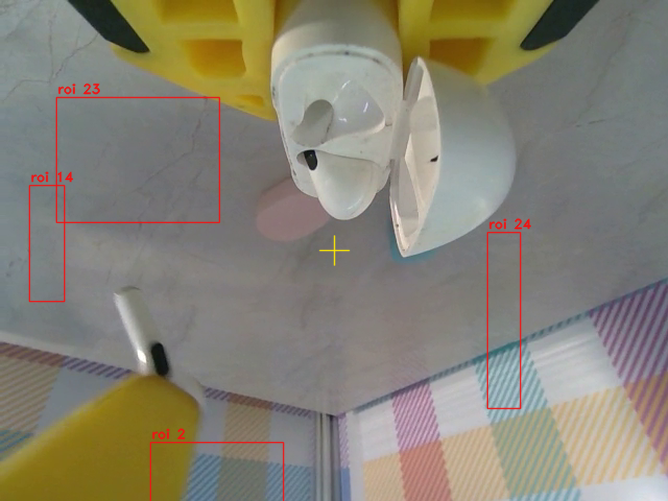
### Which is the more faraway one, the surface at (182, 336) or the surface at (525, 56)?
the surface at (182, 336)

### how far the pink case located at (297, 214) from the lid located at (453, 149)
24.8 cm

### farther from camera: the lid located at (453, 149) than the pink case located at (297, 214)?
no

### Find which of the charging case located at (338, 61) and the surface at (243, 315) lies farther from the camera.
the surface at (243, 315)

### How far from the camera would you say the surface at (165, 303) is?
43.1 cm

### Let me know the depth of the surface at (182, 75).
6.7 cm

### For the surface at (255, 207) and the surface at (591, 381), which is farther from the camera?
the surface at (591, 381)

